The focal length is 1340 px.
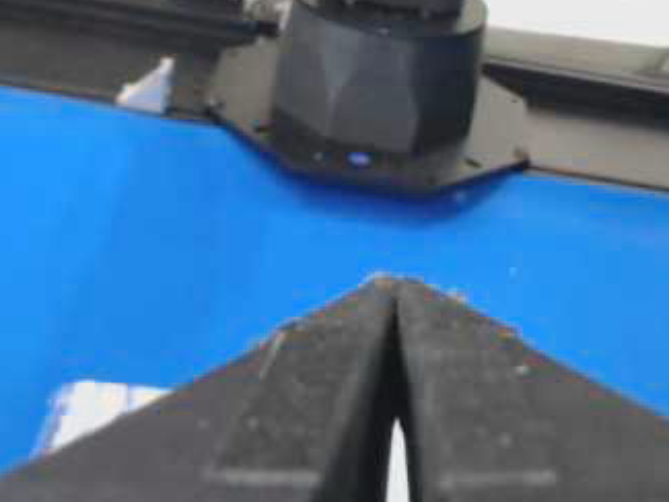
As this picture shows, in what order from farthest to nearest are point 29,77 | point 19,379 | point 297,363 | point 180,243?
point 29,77, point 180,243, point 19,379, point 297,363

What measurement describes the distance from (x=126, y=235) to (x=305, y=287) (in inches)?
3.98

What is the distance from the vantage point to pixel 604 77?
0.96 meters

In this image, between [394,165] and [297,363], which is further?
[394,165]

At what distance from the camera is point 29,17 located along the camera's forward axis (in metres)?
0.96

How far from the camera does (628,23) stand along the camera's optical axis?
113.5 centimetres

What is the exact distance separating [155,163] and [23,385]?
0.738 feet

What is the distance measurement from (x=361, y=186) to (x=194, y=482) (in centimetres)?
68.5

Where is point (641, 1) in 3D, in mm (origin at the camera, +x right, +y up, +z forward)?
(276, 225, 1194)

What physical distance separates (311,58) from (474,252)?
14.8cm

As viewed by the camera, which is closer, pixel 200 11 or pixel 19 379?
pixel 19 379

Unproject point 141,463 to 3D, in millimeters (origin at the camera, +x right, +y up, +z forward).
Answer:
(-13, -15, 94)

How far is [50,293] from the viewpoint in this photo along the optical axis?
2.174 ft

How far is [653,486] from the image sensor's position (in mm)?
88

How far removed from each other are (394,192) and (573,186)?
12.2 centimetres

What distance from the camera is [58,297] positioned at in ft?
2.17

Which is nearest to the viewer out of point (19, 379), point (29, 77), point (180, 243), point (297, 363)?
point (297, 363)

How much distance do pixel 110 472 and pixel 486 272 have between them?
0.65m

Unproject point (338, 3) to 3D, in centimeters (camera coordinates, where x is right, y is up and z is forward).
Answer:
(0.3, 14.2, 77.1)

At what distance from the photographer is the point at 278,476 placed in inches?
3.60

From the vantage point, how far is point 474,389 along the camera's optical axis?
11.0 centimetres

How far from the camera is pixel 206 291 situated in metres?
0.68

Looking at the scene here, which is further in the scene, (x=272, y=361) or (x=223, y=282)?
(x=223, y=282)
